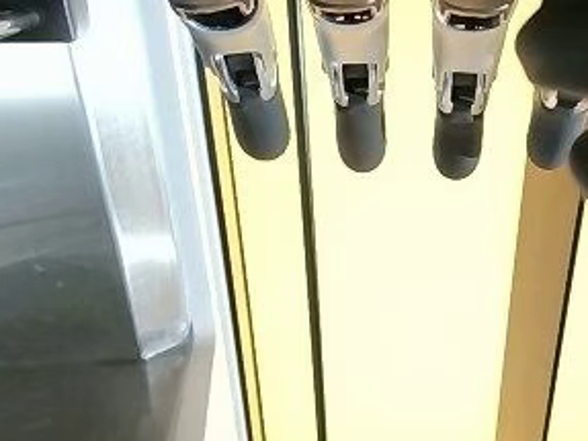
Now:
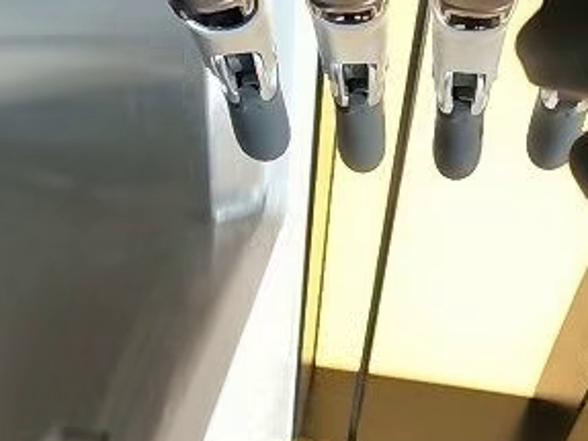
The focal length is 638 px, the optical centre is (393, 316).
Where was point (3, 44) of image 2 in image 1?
out of view
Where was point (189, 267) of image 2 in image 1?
[129, 410]
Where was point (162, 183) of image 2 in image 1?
[83, 338]
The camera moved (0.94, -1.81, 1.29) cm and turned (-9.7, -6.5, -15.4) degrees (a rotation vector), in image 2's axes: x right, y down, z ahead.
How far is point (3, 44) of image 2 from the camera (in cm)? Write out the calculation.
Match in image 1: out of view, so can't triangulate
Estimated depth ≈ 38.4 cm
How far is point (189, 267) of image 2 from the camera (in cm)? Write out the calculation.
Match in image 1: (129, 410)
Lens distortion: small
With the camera's turn undone = (129, 410) rotated by (9.7, 6.5, 15.4) degrees = (209, 240)
Parallax in y = 240 - 267 = -27 px
Pixels from centre = 240 - 316 = -76 px
Depth = (focal length × move down - pixels from centre × move ahead) / parallax = (638 × (-1.81) - (-76) × 1.29) / (-27) = (-1154.78 - (-98.04)) / (-27) = -1056.74 / (-27) = 39.1 cm
